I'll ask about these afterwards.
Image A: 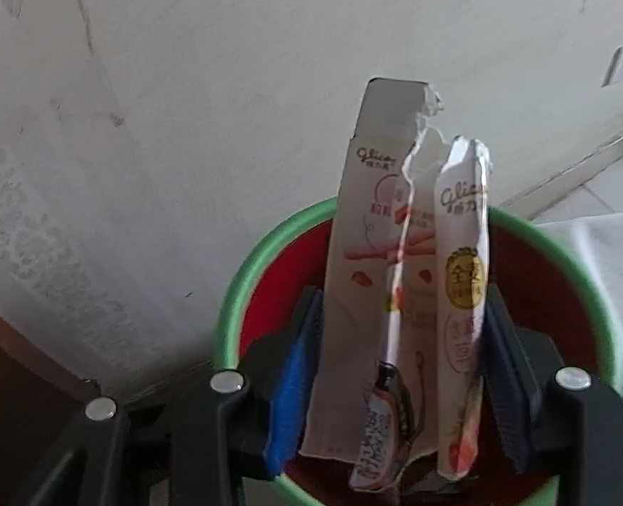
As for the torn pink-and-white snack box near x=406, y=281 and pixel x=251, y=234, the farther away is pixel x=251, y=234.
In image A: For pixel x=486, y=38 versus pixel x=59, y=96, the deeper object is pixel x=486, y=38.
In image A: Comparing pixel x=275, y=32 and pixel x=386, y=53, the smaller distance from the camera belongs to pixel x=275, y=32.
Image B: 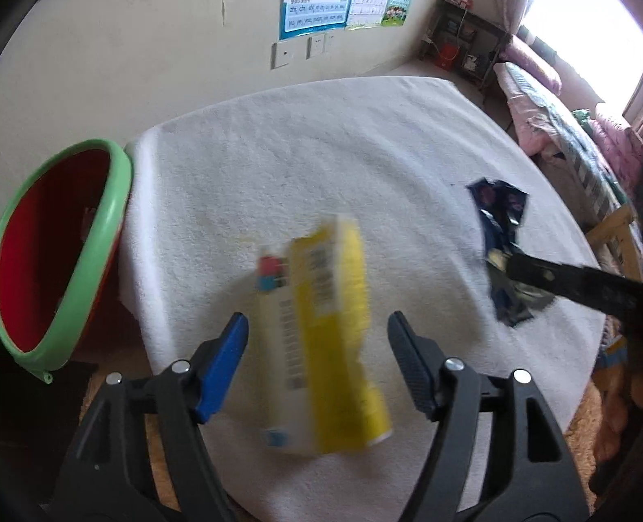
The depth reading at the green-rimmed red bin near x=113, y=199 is 130 millimeters.
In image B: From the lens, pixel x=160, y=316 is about 130 millimeters away.
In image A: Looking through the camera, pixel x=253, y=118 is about 387 millimeters away.
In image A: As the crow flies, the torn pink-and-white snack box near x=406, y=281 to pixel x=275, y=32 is 297 millimeters.
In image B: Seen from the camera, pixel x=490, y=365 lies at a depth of 148 millimeters.
